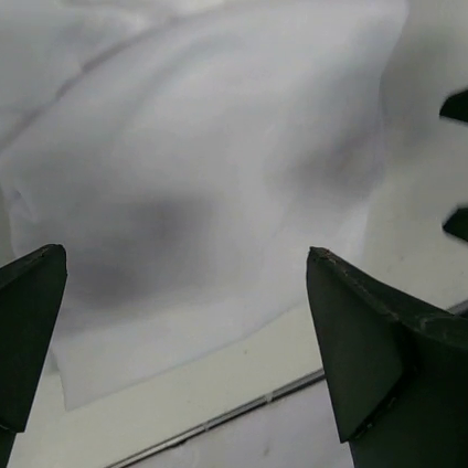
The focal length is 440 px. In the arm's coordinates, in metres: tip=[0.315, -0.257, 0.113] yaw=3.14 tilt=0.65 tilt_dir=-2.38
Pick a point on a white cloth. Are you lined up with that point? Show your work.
White cloth: pixel (177, 114)
Spot straight below the gripper: (100, 167)
Gap right in the image ≈ 0.044 m
Gap up in the image ≈ 0.023 m
Image right, in the arm's axes = (cos(yaw), sin(yaw)) = (cos(3.14), sin(3.14)) = (-1.000, 0.002)
Image up, in the arm's axes = (-sin(yaw), cos(yaw)) = (-0.002, -1.000)
Move = gap right * image right + gap up * image up = 0.044 * (-1.000, 0.002) + 0.023 * (-0.002, -1.000) = (-0.044, -0.023) m
Target = tip + move = (0.315, -0.257) + (-0.044, -0.023) = (0.271, -0.280) m
Length of the move = sqrt((-0.044)^2 + (-0.023)^2) = 0.050 m
Lined up (within 0.02 m)? 0.050 >= 0.02, so no
